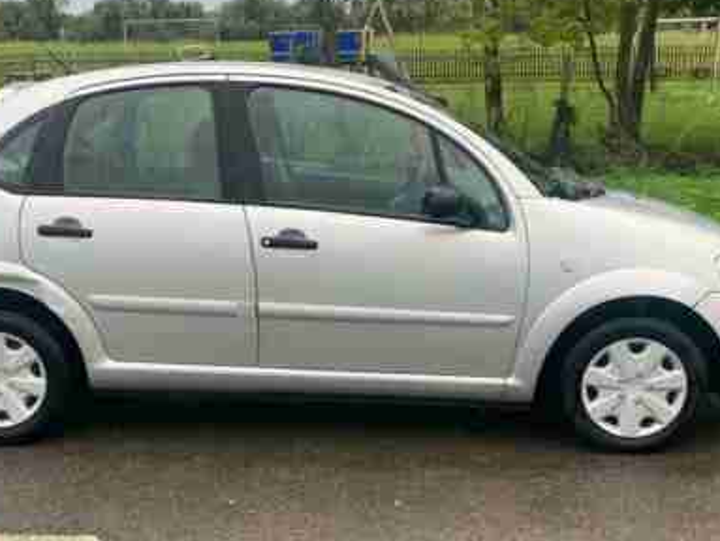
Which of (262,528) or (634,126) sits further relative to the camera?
(634,126)

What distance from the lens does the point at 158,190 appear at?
5323mm

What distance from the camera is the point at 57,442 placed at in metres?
5.53

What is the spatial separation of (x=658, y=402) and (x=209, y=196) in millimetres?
2199

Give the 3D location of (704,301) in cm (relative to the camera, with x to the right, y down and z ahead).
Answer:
(149, 14, 532)

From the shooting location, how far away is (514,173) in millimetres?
5383

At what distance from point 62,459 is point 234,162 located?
1.56m

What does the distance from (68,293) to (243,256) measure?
83 centimetres

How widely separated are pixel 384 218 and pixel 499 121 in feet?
36.2

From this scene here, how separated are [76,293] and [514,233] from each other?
197 centimetres

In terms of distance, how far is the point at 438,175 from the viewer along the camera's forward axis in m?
5.37

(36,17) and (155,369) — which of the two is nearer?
(155,369)

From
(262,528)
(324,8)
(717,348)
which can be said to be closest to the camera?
(262,528)

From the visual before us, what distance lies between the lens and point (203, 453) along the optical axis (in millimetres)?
5426

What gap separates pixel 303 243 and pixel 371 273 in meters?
0.33

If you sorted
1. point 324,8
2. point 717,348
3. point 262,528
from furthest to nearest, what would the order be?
point 324,8
point 717,348
point 262,528

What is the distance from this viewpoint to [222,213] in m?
5.26

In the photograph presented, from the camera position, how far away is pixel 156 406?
6.16m

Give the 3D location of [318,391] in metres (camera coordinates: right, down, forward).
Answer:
(-0.19, 0.55, 5.42)

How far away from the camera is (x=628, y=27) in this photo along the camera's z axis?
1623cm

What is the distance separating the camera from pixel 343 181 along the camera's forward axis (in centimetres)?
534

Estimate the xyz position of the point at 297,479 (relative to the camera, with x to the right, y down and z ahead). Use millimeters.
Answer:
(-268, 906, 5091)

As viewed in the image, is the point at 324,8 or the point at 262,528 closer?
the point at 262,528
